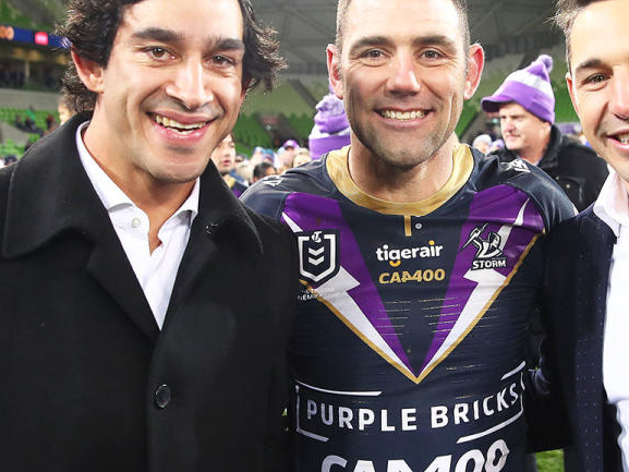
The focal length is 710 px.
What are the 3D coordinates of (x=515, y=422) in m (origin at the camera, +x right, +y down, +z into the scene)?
(0.60, 0.56, 2.07)

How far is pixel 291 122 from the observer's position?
31.5m

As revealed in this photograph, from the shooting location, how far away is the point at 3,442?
1373 mm

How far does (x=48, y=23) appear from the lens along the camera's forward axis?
2684 centimetres

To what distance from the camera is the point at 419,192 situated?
2.11m

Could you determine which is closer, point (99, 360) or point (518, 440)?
point (99, 360)

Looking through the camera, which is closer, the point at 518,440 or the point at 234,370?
the point at 234,370

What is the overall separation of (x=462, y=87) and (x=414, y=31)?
243 millimetres

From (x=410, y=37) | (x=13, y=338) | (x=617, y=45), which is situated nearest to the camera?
(x=13, y=338)

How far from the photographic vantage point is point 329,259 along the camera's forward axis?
2.09 meters

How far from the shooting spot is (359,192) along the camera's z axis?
2145 millimetres

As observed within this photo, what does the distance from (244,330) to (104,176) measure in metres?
0.45

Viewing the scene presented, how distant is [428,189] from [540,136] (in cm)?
326

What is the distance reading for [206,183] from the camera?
171 cm

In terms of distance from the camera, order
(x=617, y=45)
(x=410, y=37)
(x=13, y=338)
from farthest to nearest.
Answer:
(x=410, y=37), (x=617, y=45), (x=13, y=338)

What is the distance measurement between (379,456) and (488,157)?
3.45 feet

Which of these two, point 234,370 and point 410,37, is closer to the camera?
point 234,370

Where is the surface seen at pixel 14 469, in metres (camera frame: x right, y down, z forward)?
(-0.54, 0.43, 1.37)

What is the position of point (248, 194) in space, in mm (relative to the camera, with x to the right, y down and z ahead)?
(-214, -136, 2352)

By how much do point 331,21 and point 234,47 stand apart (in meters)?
29.7

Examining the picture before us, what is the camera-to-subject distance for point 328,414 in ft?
6.67

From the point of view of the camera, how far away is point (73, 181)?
4.89 ft

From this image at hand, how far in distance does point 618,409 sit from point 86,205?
4.48 ft
